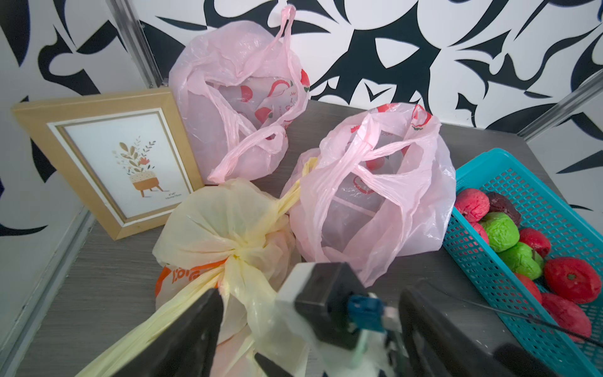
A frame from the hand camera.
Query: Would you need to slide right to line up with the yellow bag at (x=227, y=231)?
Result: No.
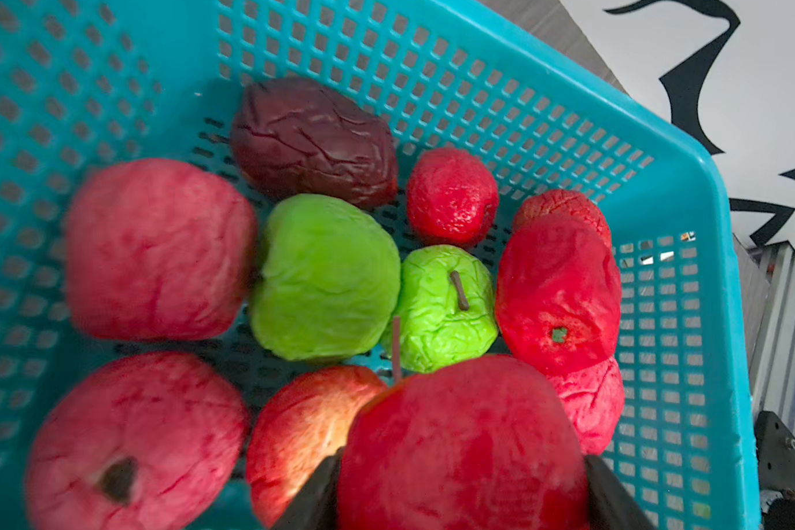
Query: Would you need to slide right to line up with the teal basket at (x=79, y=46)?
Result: No.
